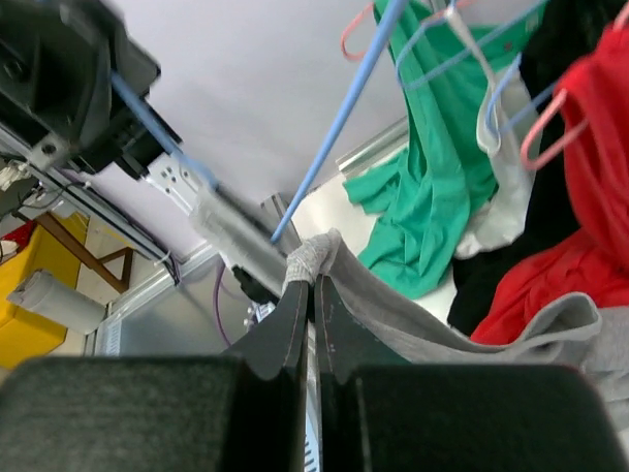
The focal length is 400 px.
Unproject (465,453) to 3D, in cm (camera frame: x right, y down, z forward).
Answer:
(1.1, 1.6, 2.9)

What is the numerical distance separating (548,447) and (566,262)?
1.615ft

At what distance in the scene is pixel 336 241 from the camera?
0.161 m

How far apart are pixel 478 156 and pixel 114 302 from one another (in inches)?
34.54

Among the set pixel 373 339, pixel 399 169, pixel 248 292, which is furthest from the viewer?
pixel 399 169

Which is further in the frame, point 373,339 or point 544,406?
point 373,339

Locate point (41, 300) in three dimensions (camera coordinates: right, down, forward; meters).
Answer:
(-0.592, 0.139, 0.867)

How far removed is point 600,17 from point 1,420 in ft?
1.145

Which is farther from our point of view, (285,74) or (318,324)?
(285,74)

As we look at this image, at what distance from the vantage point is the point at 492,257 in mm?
534

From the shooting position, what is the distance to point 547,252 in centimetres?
48.6

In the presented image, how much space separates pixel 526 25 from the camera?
1.490ft

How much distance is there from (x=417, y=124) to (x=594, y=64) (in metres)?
0.271

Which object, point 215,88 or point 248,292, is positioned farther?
point 215,88

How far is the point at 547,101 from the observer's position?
12.48 inches

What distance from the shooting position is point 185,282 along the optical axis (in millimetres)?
893

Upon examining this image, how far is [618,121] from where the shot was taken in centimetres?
27.6

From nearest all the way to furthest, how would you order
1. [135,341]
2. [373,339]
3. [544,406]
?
[544,406] < [373,339] < [135,341]

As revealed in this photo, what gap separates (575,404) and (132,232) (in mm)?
878

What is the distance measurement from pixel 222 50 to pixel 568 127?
22.47 inches

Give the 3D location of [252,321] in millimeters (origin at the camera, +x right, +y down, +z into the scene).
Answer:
(-110, 152, 715)

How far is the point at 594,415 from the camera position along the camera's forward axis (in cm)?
3.1

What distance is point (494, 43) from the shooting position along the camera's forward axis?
46.3 centimetres
